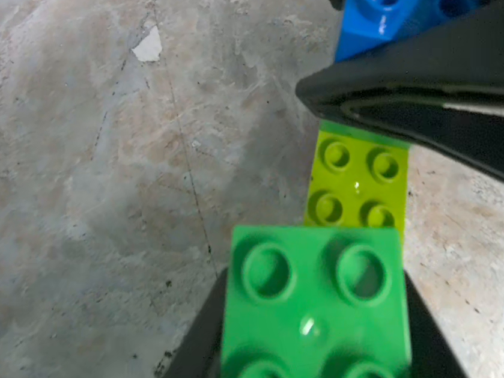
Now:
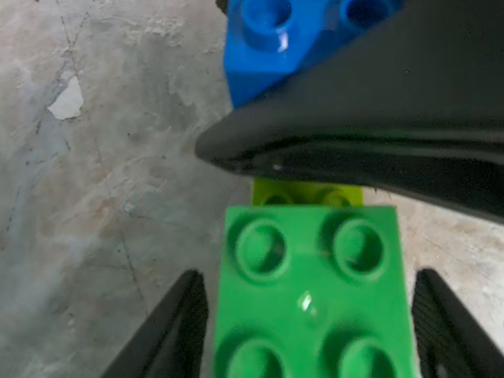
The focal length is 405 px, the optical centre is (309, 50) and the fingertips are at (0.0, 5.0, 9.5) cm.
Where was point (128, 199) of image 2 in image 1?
[195, 137]
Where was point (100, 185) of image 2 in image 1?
[172, 122]
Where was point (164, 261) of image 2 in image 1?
[221, 192]
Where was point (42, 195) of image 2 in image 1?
[124, 122]
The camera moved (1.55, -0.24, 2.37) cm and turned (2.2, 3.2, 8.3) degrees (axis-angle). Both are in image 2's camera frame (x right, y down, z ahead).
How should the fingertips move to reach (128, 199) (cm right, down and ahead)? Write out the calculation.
Same point in image 1: (195, 137)
Lens distortion: small
With the camera's turn undone = (195, 137) rotated by (-2.2, -3.2, -8.3) degrees = (184, 173)
Shift in x = 184 − 128 = 56 px
Pixels from centre = 184 − 309 = -125 px
Depth = (focal length × move right − pixels from centre × move ahead) / shift = (405 × 1.55 − (-125) × 2.37) / 56 = (627.75 − (-296.25)) / 56 = 924 / 56 = 16.5 cm
Right of the camera ≈ -7.4 cm
Down from the camera ≈ 5.7 cm
Offset = (right, down, depth) − fingertips = (-7.4, 5.7, 16.5) − (0.0, 5.0, 9.5) = (-7.4, 0.7, 7.0) cm
Between the fingers? no
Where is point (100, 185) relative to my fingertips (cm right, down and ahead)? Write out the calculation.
Same point in image 1: (172, 122)
Lens distortion: small
With the camera's turn undone = (172, 122) rotated by (-2.2, -3.2, -8.3) degrees = (158, 161)
Shift in x = 158 − 100 = 58 px
Pixels from centre = 158 − 309 = -151 px
Depth = (focal length × move right − pixels from centre × move ahead) / shift = (405 × 1.55 − (-151) × 2.37) / 58 = (627.75 − (-357.87)) / 58 = 985.62 / 58 = 17.0 cm
Right of the camera ≈ -8.8 cm
Down from the camera ≈ 5.3 cm
Offset = (right, down, depth) − fingertips = (-8.8, 5.3, 17.0) − (0.0, 5.0, 9.5) = (-8.8, 0.3, 7.5) cm
Between the fingers? no
